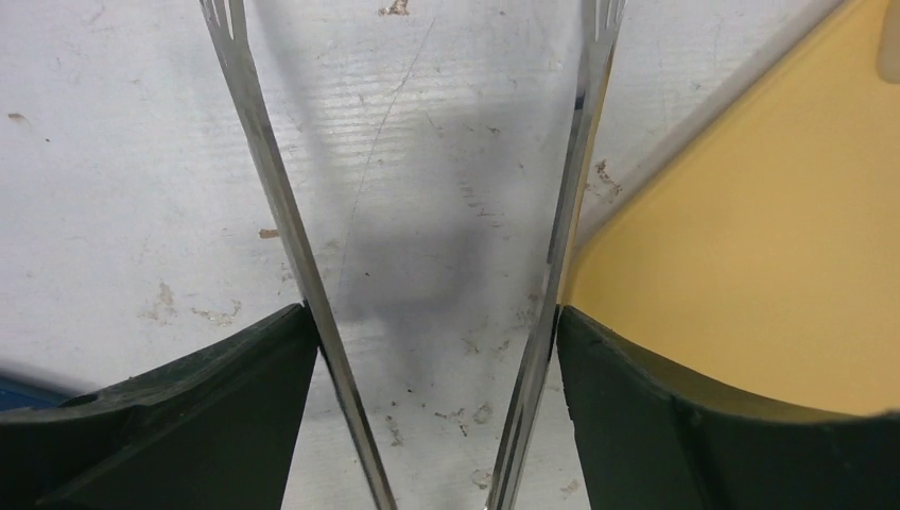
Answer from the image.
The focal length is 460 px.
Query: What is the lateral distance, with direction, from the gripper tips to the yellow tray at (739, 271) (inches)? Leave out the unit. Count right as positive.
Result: +4.7
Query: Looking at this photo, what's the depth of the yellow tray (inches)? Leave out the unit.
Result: 7.1
